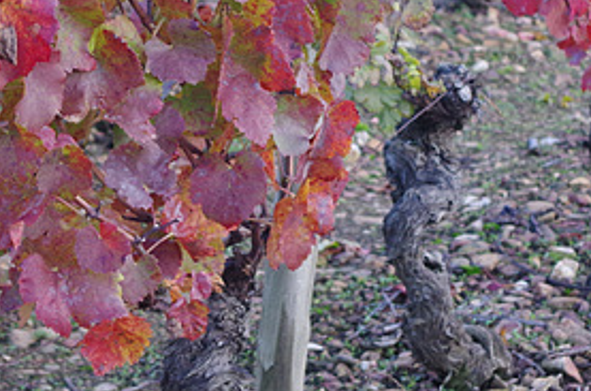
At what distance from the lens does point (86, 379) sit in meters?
2.73

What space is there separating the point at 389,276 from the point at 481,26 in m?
2.32

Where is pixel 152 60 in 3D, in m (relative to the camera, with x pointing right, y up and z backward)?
(-0.19, 0.18, -1.45)

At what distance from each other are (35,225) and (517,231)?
2128 millimetres

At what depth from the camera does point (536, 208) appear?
11.3 ft

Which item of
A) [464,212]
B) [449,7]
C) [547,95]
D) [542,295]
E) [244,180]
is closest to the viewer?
[244,180]

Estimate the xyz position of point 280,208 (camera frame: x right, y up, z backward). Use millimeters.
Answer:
(-23, -19, -1648)

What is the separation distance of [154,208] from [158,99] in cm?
27

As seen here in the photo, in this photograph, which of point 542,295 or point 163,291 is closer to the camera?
point 163,291

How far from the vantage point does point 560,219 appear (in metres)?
3.37

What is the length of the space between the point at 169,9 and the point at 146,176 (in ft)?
0.75

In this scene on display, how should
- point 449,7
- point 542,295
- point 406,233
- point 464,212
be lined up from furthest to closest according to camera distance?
point 449,7 > point 464,212 > point 542,295 > point 406,233

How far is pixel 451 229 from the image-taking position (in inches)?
134

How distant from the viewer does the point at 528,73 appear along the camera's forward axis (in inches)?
185

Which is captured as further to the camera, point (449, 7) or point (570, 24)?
point (449, 7)

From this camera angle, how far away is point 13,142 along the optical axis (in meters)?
1.41

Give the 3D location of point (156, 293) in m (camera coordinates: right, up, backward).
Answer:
(-0.25, -0.18, -2.00)

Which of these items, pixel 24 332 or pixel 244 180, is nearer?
pixel 244 180

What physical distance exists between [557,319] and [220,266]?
4.56ft

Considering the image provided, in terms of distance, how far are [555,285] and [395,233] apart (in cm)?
71

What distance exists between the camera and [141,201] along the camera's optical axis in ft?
4.76

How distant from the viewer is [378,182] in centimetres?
383

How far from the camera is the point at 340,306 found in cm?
298
